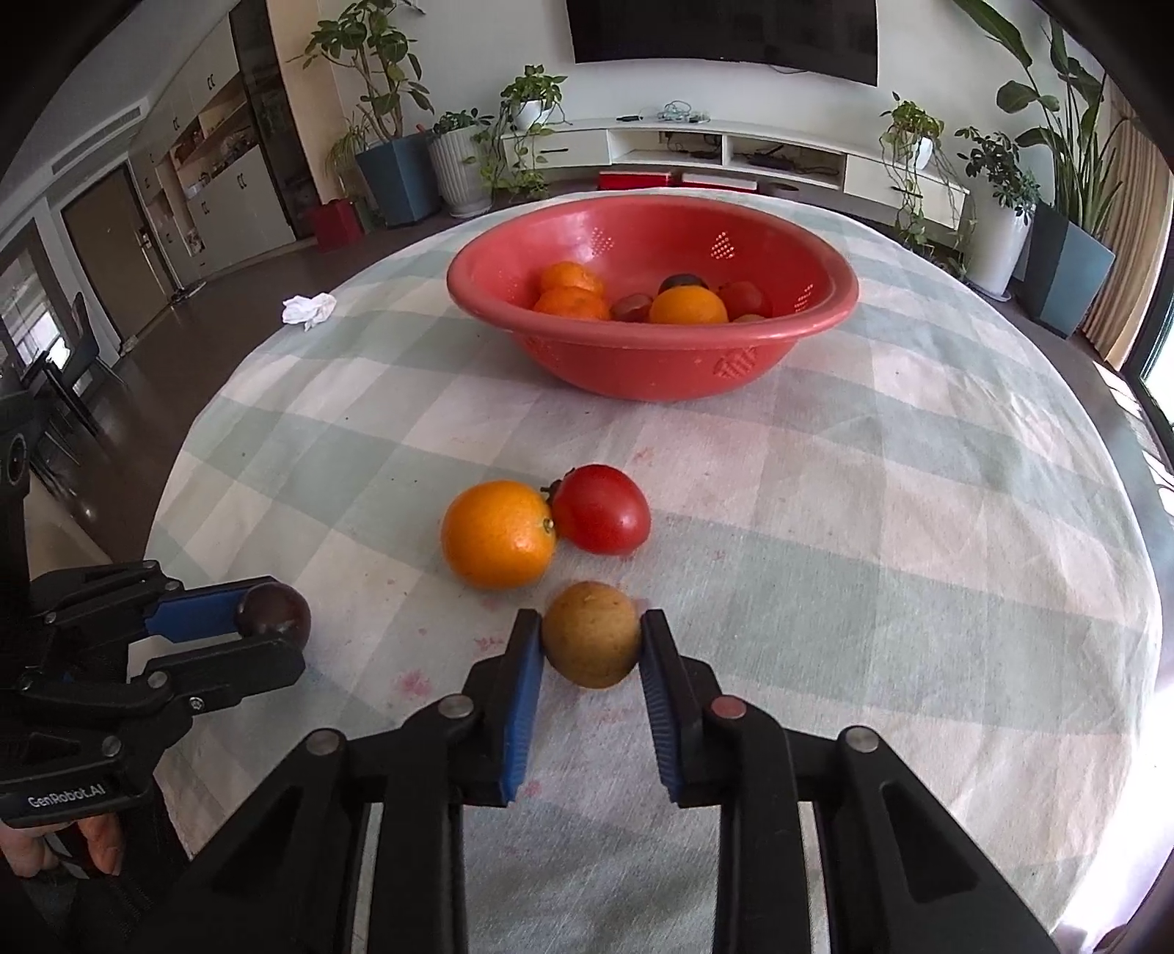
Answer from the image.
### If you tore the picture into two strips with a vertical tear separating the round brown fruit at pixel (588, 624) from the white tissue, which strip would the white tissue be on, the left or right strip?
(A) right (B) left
B

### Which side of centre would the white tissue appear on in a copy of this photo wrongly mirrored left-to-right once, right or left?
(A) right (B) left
A

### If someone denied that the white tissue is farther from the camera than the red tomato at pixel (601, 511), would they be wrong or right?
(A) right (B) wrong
B

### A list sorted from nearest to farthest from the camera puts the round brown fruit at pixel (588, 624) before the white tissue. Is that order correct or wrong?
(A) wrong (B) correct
B

